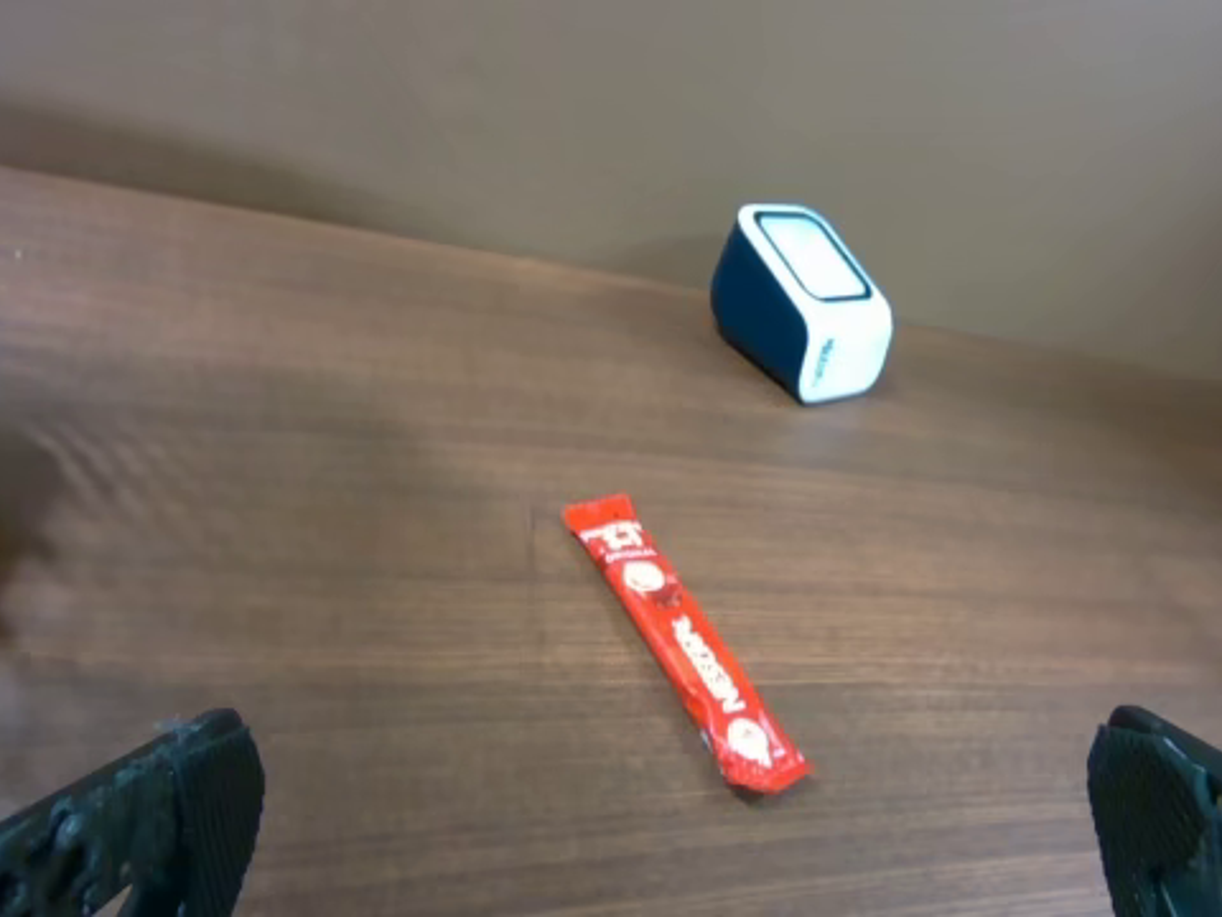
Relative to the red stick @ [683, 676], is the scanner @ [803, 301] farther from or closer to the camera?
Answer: farther
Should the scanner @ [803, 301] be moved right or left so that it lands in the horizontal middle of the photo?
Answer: left
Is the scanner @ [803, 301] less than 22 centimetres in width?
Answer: Yep
